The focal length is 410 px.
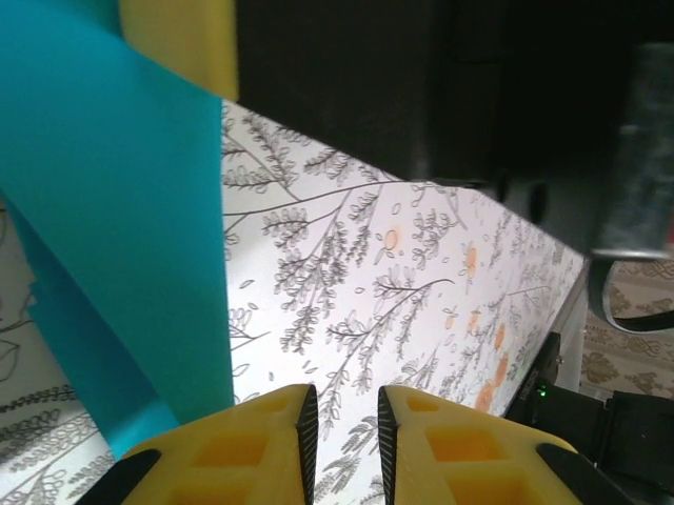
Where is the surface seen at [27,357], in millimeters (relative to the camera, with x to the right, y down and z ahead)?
(-64, 21, 83)

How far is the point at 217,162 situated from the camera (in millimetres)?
107

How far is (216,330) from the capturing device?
116 millimetres

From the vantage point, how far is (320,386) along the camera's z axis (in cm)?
16.0

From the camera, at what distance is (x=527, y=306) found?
0.376 meters

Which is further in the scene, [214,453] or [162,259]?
[162,259]

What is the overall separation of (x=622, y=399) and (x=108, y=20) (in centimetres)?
44.3

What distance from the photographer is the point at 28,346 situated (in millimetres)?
83

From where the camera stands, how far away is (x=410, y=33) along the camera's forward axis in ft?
0.201

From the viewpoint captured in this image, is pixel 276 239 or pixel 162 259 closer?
pixel 162 259

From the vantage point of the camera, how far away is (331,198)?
14.7 cm

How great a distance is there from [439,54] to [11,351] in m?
0.097

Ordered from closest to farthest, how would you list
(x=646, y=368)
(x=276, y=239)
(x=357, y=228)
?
(x=276, y=239), (x=357, y=228), (x=646, y=368)

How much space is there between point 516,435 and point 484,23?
0.217ft

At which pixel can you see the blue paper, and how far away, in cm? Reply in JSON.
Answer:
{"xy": [116, 210], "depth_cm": 9.1}

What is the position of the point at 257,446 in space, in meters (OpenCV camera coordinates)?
(-0.013, 0.031, 0.065)

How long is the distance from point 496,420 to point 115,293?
0.084m

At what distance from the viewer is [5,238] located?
0.255ft
